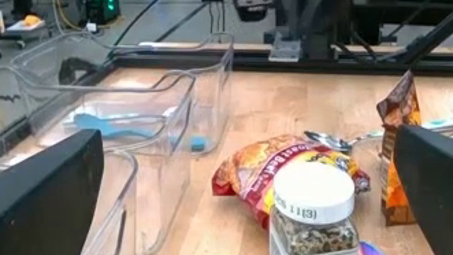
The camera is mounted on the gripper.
Operator: Does the white-lidded jar have to shift right to be in line with the gripper, which stays put?
Robot: No.
Operator: Is the straight-line separation between the packet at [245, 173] and the gripper's fingertips at most 57 cm?
Robot: Yes.
Operator: The white-lidded jar stays put; to reach it, must the packet move farther from the camera or closer to it?
Robot: Closer.
